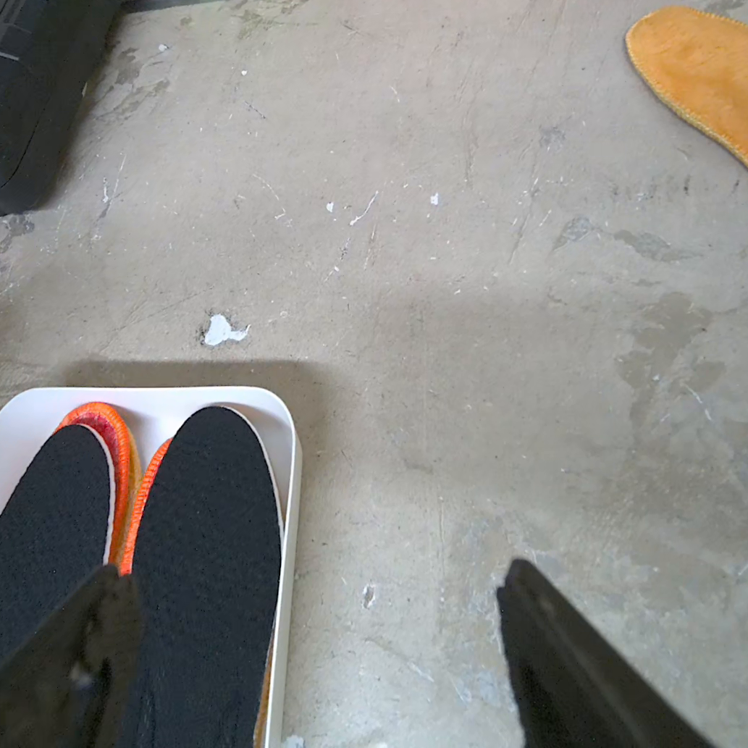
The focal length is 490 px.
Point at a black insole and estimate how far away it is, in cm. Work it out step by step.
Position in the image: (208, 550)
Edge pixels: (131, 574), (278, 585)
Span in the image = sqrt((278 - 131)^2 + (585 - 574)^2) = 147 px
Actual span ≈ 7.2 cm
Depth = focal length * actual span / span in the image = 490 * 7.2 / 147 = 24.0 cm
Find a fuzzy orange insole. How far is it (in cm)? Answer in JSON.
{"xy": [734, 85], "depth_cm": 29.6}
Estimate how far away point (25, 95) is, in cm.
36.8
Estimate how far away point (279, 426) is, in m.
0.277
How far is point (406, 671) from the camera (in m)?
0.225
